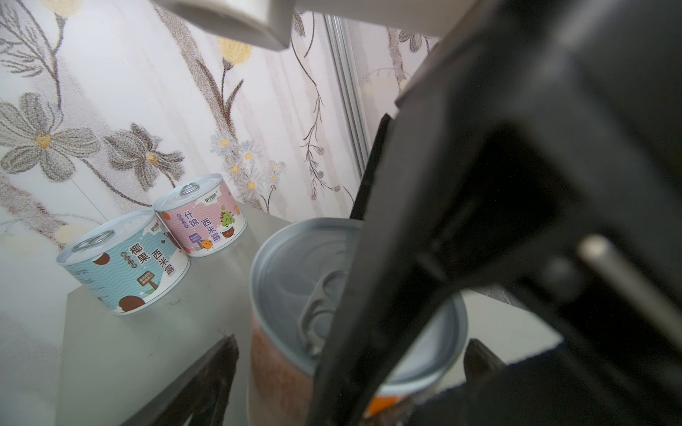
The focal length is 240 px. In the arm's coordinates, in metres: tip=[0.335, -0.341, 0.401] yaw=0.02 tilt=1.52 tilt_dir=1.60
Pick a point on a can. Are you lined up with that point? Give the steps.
Can: at (129, 261)
Spot straight below the gripper: (370, 404)
Gap right in the image ≈ -0.193 m
Gap up in the image ≈ 0.104 m
Image right, in the arm's axes = (cos(yaw), sin(yaw)) = (cos(0.02), sin(0.02)) = (1.000, 0.020)
Image up, in the arm's axes = (-sin(yaw), cos(yaw)) = (-0.020, 1.000)
Move = gap right × image right + gap up × image up = -0.193 × (1.000, 0.020) + 0.104 × (-0.020, 1.000) = (-0.195, 0.100) m
Target = tip + move = (0.335, -0.341) + (-0.195, 0.100) = (0.140, -0.241) m
Distance to move = √((-0.195)² + 0.100²) = 0.219 m
Lined up (within 0.02 m)? 0.219 ≥ 0.02, so no
